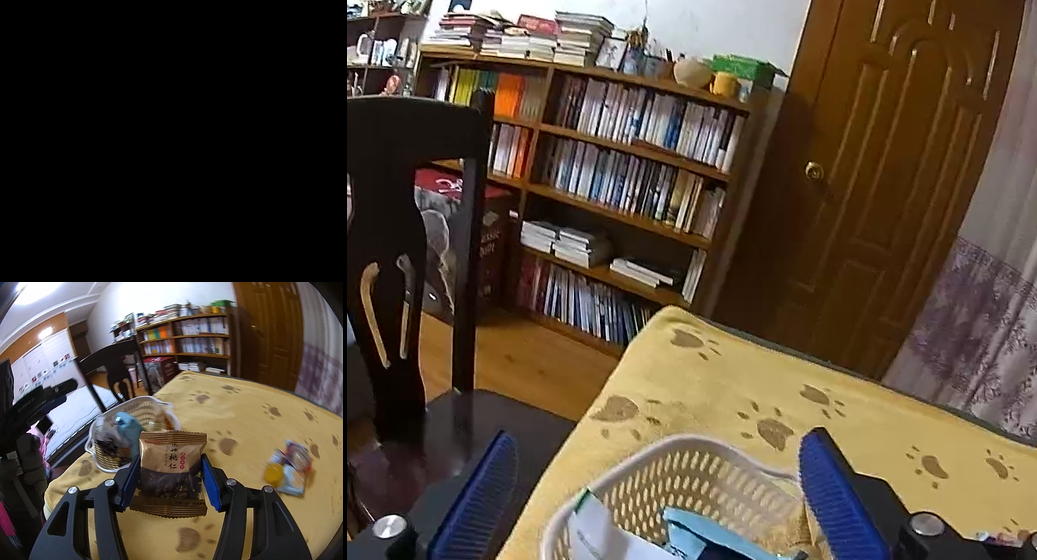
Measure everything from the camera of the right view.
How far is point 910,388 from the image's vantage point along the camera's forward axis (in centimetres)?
144.3

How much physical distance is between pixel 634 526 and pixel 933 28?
1881 mm

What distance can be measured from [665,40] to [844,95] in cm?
73.4

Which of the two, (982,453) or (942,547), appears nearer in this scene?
(942,547)

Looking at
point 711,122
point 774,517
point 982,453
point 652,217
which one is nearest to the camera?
point 774,517

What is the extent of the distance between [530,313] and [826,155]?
54.77 inches

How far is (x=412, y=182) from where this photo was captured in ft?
1.73

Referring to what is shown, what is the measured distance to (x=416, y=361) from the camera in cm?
61.0

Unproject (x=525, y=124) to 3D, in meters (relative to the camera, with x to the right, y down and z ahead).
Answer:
(-0.657, -0.639, 1.650)

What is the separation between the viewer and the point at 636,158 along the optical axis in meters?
1.65

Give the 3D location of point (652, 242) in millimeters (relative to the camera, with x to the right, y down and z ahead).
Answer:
(-160, -151, 1813)

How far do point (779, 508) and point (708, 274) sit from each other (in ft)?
4.77

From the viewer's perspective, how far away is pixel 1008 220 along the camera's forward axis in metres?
1.17

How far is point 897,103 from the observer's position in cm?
149.9

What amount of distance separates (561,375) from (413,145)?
1214mm

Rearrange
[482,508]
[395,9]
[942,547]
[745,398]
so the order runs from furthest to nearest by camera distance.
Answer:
[395,9], [745,398], [482,508], [942,547]

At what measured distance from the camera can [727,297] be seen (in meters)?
1.87

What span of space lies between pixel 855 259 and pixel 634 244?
2.936 ft

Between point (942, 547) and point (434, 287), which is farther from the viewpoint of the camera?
point (434, 287)

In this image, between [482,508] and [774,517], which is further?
[774,517]

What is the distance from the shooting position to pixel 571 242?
1.73 m

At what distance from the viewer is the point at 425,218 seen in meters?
1.52

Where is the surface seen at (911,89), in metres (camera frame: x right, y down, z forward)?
(0.846, -0.735, 1.467)
